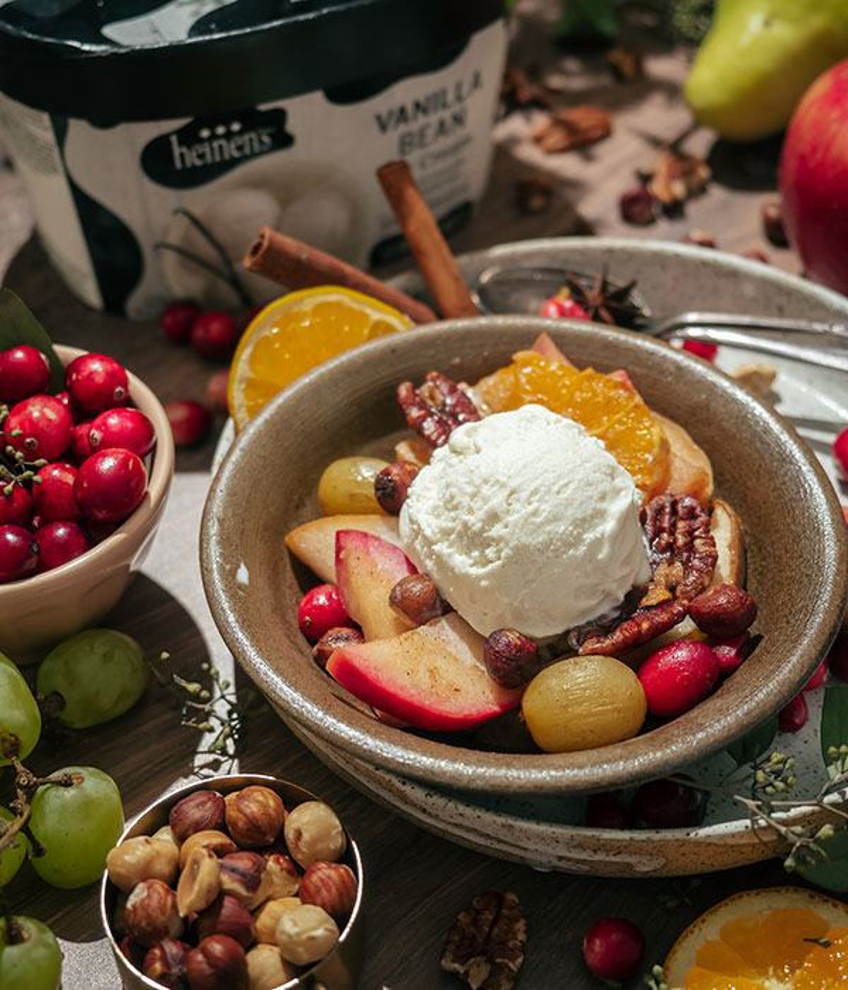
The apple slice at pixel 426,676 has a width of 24 mm.
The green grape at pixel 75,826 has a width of 19 mm.
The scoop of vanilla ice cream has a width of 57 mm.
